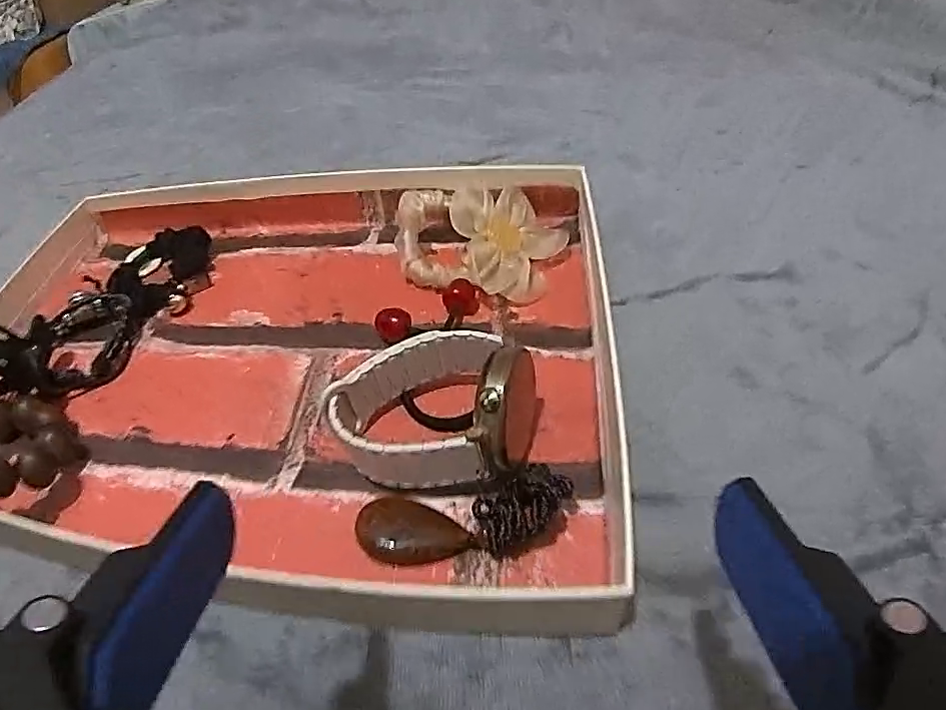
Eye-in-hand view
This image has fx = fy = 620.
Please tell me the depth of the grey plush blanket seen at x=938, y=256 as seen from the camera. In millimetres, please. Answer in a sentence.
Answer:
The distance from the camera to the grey plush blanket seen at x=938, y=256 is 299 mm.
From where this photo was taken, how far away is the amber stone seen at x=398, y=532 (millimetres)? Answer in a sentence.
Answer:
The camera is separated from the amber stone seen at x=398, y=532 by 197 mm.
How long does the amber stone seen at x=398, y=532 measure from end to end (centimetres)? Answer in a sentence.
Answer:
The length of the amber stone seen at x=398, y=532 is about 3.7 cm.
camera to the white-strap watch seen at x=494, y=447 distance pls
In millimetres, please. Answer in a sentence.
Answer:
Measured from the camera, the white-strap watch seen at x=494, y=447 is 199 mm away.
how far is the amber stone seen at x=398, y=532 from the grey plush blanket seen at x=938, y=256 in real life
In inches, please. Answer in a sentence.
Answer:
As the crow flies, the grey plush blanket seen at x=938, y=256 to the amber stone seen at x=398, y=532 is 13.6 in.
